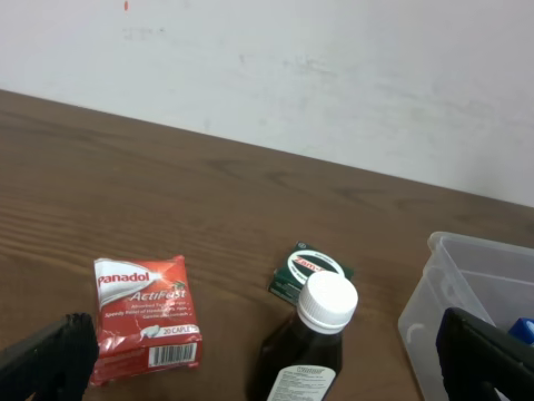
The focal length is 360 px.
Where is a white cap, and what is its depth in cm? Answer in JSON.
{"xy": [328, 293], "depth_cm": 19.5}
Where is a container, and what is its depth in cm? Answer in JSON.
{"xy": [506, 282], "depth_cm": 31.3}
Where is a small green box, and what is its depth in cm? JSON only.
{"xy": [306, 261], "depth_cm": 34.8}
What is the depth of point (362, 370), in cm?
29.2
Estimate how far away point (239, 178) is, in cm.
50.6
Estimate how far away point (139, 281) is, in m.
0.269
